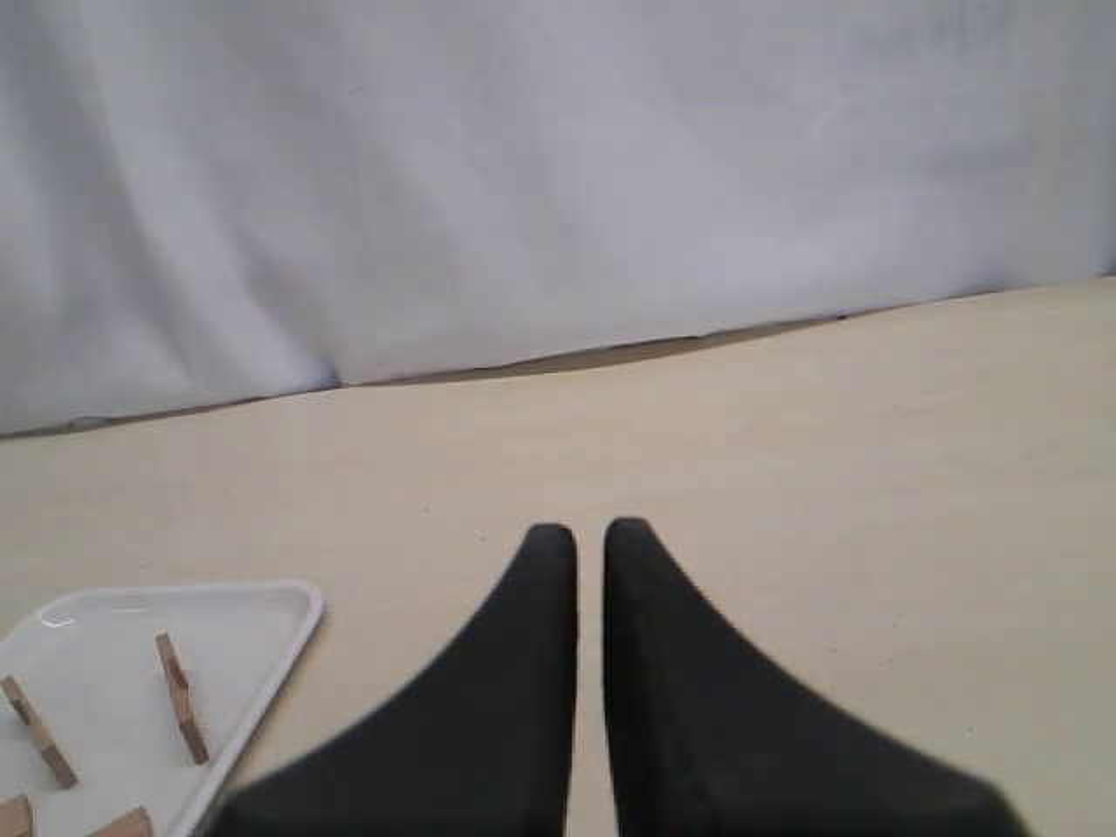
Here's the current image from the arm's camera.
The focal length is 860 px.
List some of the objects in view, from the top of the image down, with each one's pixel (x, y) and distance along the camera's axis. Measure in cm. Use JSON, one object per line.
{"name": "white curtain", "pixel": [203, 201], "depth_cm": 69.0}
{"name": "white tray", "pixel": [88, 661], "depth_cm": 47.9}
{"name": "brown wooden block", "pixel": [175, 677], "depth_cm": 43.3}
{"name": "brown wooden block", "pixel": [46, 745], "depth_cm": 40.0}

